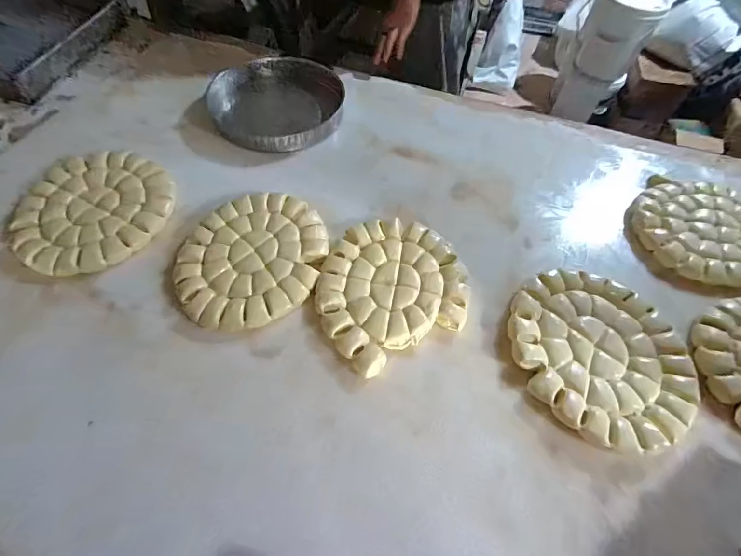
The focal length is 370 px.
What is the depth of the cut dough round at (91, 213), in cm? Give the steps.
Edge pixels: (11, 213), (172, 213)
Physical span ≈ 30.3 cm
Span in pixels = 172 − 11 = 161 px
Distance = focal length × physical span / span in pixels = 370 × 30.3 / 161 = 69.6 cm
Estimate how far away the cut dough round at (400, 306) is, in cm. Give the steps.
Edge pixels: (322, 328), (456, 254)
Physical span ≈ 26.9 cm
Span in pixels = √((456 − 322)² + (328 − 254)²) = 153 px
Distance = focal length × physical span / span in pixels = 370 × 26.9 / 153 = 65.1 cm
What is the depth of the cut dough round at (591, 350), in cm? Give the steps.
Edge pixels: (512, 358), (692, 359)
Physical span ≈ 28.6 cm
Span in pixels = √((692 − 512)² + (359 − 358)²) = 180 px
Distance = focal length × physical span / span in pixels = 370 × 28.6 / 180 = 58.8 cm
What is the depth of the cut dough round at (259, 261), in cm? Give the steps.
Edge pixels: (176, 254), (328, 253)
Physical span ≈ 27.0 cm
Span in pixels = √((328 − 176)² + (254 − 253)²) = 152 px
Distance = focal length × physical span / span in pixels = 370 × 27.0 / 152 = 65.7 cm
